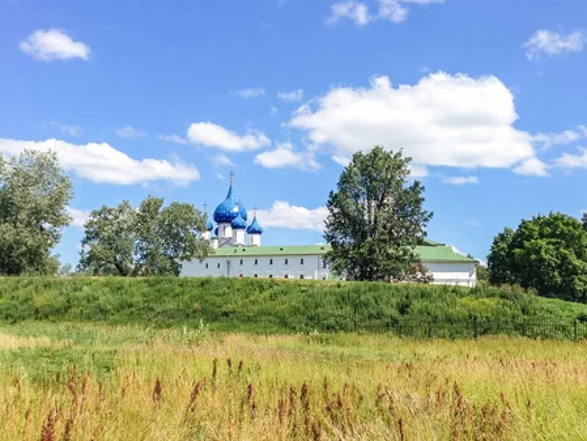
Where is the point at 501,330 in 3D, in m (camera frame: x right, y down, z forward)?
(9.81, 5.20, 27.30)

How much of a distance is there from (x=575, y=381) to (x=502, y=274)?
6027cm

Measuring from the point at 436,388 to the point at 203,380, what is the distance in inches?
118

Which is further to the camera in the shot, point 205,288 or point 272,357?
point 205,288

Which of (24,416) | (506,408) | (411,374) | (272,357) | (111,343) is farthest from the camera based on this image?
(111,343)

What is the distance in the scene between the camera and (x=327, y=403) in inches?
235

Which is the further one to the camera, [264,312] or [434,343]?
[264,312]

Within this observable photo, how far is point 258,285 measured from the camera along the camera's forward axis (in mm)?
33934

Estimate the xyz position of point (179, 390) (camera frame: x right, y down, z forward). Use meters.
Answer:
(-1.30, 1.95, 6.41)

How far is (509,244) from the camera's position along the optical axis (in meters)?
66.1

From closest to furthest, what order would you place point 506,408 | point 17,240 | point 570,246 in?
point 506,408 < point 17,240 < point 570,246

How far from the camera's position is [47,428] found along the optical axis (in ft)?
12.6

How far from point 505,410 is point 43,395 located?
4.64m

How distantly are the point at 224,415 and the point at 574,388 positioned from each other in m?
4.72

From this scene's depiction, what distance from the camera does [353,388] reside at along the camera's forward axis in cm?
676

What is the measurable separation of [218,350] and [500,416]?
7.82 m

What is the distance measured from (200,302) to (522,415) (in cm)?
2754

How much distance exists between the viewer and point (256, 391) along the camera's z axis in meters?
6.59

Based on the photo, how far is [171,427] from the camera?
504cm

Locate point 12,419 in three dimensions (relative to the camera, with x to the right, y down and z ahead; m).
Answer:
(-2.35, 1.67, 4.61)

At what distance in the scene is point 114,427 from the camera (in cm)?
473

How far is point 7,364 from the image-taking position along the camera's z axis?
7.99 m

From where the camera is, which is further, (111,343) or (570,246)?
(570,246)
